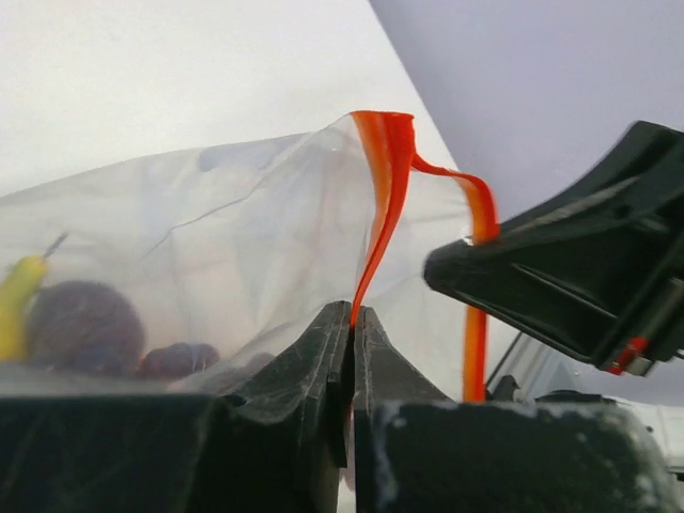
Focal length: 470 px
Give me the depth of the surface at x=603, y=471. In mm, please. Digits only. 29
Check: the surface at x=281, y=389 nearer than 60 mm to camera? No.
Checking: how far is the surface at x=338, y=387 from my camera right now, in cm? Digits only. 9.1
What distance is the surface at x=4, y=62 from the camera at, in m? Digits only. 0.350
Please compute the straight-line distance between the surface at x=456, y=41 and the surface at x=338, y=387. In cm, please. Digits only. 69.7
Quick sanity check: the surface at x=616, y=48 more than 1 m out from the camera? No.
